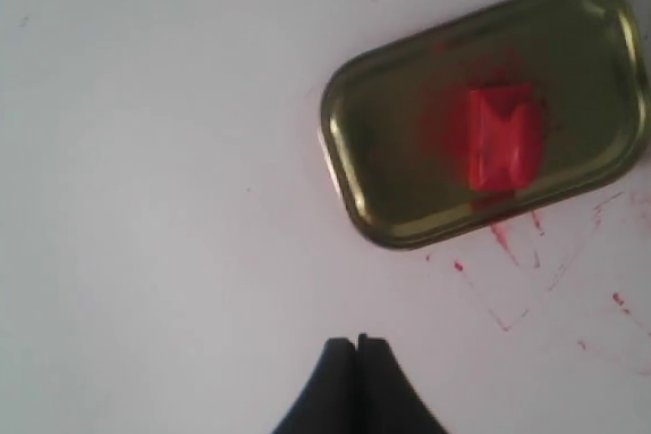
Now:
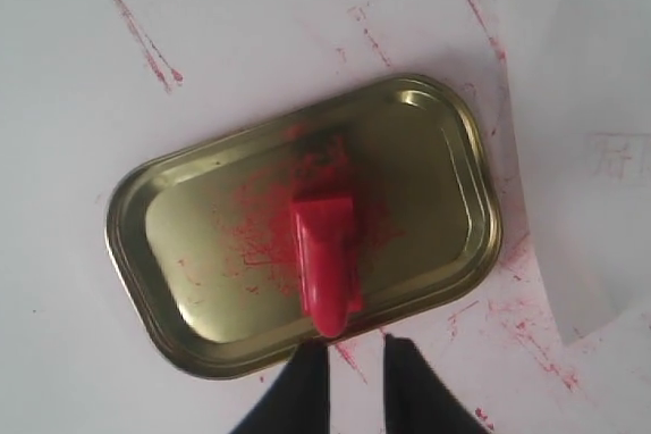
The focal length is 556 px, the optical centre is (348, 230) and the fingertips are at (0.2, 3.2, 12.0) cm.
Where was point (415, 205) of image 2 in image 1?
[575, 100]
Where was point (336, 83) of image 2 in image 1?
out of view
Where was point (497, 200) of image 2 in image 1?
[649, 96]
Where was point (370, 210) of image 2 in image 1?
[535, 104]
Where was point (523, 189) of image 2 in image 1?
out of view
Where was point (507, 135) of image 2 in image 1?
out of view
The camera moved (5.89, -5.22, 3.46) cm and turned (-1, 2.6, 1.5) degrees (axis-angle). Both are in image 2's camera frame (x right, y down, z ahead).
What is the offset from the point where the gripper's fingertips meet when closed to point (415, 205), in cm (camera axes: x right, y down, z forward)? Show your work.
Match in image 1: (575, 100)
Lens distortion: small
Without the rotation = (575, 100) rotated by (1, -2.6, -1.5) degrees = (543, 87)
Shift in x = 543 - 415 = 128 px
Pixels from centre = 543 - 348 = 195 px
Depth = (focal length × move right - pixels from centre × move ahead) / shift = (556 × 5.89 - 195 × 3.46) / 128 = (3274.84 - 674.7) / 128 = 2600.14 / 128 = 20.3 cm
Right of the camera = (x - centre x) × depth / focal length = (415 - 348) × 20.3 / 556 = 2.4 cm
Down from the camera = (y - centre y) × depth / focal length = (205 - 230) × 20.3 / 556 = -0.9 cm
Offset = (right, down, depth) - fingertips = (2.4, -0.9, 20.3) - (0.2, 3.2, 12.0) = (2.2, -4.1, 8.3) cm
Between the fingers? no
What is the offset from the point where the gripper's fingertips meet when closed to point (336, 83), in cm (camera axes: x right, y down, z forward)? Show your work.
Match in image 1: out of view, so can't triangulate
Estimated depth ≈ 19.7 cm
Right of the camera = (x - centre x) × depth / focal length = (336 - 348) × 19.7 / 556 = -0.4 cm
Down from the camera = (y - centre y) × depth / focal length = (83 - 230) × 19.7 / 556 = -5.2 cm
Offset = (right, down, depth) - fingertips = (-0.4, -5.2, 19.7) - (0.2, 3.2, 12.0) = (-0.6, -8.4, 7.7) cm
Between the fingers? no
